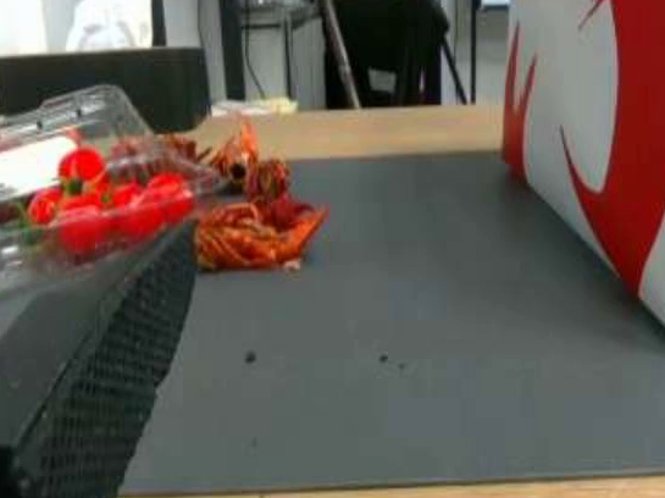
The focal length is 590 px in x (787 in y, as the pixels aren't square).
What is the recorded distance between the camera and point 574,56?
1.076ft

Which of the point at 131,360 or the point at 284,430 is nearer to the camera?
the point at 131,360

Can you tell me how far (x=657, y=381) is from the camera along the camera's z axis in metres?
0.234

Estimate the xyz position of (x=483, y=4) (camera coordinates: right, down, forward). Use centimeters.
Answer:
(64.6, -78.4, 243.5)

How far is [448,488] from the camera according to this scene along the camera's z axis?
0.201m

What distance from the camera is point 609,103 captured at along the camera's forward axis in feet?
0.962

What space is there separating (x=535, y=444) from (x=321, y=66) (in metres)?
2.563

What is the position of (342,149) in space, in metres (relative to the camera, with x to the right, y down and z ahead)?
(0.011, -0.078, 0.613)

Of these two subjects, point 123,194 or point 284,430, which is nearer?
point 284,430

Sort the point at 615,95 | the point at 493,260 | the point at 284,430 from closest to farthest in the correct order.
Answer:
the point at 284,430 → the point at 615,95 → the point at 493,260

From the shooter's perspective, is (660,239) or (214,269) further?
(214,269)

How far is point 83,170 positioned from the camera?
0.431 metres

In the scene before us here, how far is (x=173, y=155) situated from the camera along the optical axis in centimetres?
47.7

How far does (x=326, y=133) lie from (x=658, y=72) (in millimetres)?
467

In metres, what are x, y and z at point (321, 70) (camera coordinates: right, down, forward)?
(-0.046, -0.612, 2.681)

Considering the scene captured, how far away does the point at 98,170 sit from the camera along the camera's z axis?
435 millimetres

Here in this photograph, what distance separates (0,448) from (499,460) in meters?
0.170

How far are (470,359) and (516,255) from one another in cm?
10.8

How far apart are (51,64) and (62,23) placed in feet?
0.573

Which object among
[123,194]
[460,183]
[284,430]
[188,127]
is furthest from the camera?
[188,127]

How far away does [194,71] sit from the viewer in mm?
768

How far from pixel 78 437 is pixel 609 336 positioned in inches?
9.55

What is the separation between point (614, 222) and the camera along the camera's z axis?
300 mm
